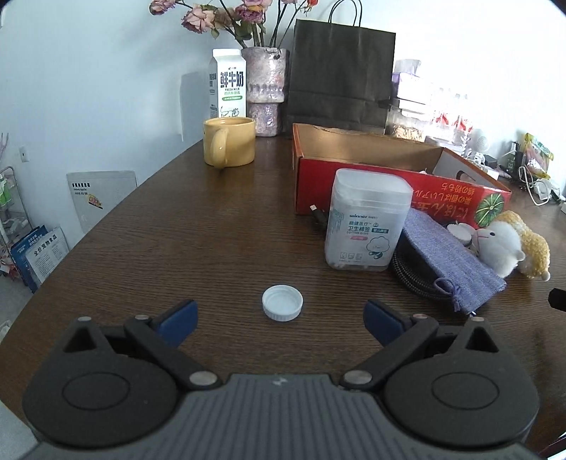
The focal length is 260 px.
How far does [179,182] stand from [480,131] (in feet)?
2.82

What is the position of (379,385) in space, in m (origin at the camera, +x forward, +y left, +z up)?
(0.058, -0.026, -0.039)

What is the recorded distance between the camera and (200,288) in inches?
8.27

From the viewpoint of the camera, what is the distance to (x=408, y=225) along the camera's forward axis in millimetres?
239

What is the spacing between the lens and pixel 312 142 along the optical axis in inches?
18.80

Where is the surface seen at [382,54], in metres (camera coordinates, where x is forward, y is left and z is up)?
(0.498, -0.247, 0.445)

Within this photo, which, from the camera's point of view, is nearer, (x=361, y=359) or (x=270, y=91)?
(x=361, y=359)

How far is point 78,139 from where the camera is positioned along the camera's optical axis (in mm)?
794

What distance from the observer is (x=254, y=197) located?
352 millimetres

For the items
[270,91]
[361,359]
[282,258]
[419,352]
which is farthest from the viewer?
[270,91]

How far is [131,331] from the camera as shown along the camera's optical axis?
7.7cm

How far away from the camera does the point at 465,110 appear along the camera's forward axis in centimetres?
59.9

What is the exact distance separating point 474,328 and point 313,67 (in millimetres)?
653

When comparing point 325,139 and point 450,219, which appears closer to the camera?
point 450,219

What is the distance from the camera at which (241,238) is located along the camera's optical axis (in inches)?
10.79

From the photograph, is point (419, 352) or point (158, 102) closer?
point (419, 352)

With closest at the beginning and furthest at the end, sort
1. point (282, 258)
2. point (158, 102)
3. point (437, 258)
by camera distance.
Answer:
point (437, 258) < point (282, 258) < point (158, 102)

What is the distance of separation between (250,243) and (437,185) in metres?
0.23

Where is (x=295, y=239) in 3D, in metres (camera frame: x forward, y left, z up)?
(0.275, -0.015, -0.004)

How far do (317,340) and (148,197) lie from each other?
0.30 m

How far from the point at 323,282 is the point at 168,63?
0.82m

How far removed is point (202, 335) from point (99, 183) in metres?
1.04

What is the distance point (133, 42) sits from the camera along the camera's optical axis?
594mm
